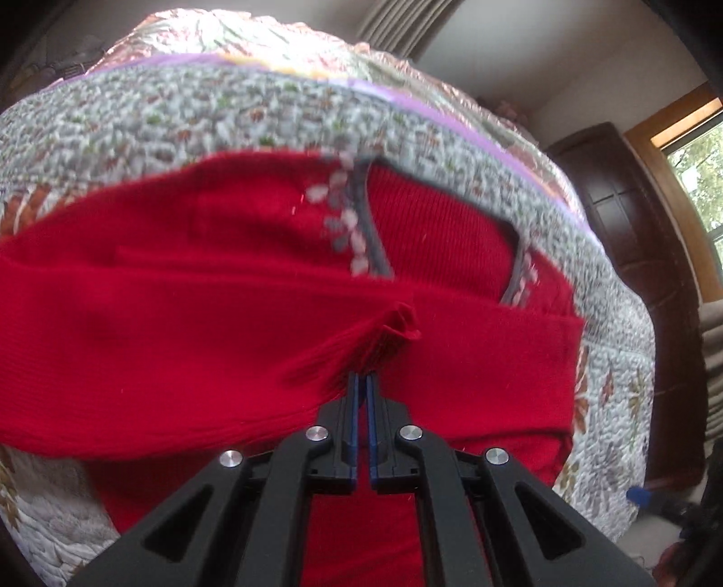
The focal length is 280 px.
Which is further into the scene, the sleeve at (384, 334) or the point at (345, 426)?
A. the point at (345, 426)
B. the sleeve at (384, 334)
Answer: B. the sleeve at (384, 334)
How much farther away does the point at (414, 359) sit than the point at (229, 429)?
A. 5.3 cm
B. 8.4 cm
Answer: A. 5.3 cm
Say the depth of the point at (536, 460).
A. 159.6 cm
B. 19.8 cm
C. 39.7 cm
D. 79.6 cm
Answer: B. 19.8 cm
